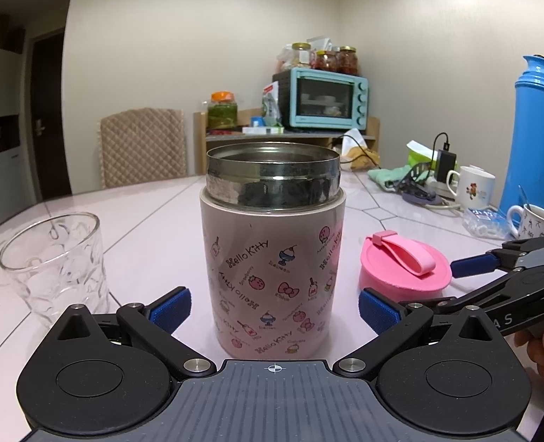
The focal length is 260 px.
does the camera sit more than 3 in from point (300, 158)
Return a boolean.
True
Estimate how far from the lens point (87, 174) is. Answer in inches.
Roughly 45 in from the viewpoint.
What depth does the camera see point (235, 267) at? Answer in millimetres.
Looks like 130 mm.
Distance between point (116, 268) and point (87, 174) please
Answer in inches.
I'd say 49 in.
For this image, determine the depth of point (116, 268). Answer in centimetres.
Looks like 26 cm.
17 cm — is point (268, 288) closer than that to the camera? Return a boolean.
True
